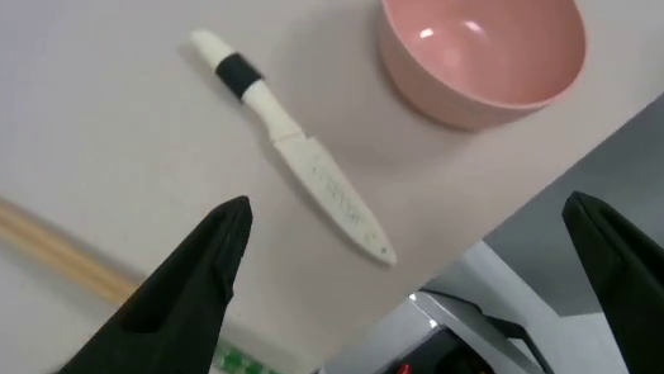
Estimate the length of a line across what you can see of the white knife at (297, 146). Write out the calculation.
Physical size ≈ 21.2 cm
Opposite edges: (205, 30), (392, 264)
Size in the image = √((392 − 205)² + (264 − 30)²) = 300 px
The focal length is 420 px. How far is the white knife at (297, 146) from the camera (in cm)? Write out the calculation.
Depth = focal length × physical size ÷ size in the image = 420 × 21.2 ÷ 300 = 29.7 cm
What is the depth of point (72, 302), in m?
0.235
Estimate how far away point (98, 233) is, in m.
0.249
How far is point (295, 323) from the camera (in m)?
0.260
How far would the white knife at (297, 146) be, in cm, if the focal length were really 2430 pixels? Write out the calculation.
Depth = focal length × physical size ÷ size in the image = 2430 × 21.2 ÷ 300 = 171.7 cm
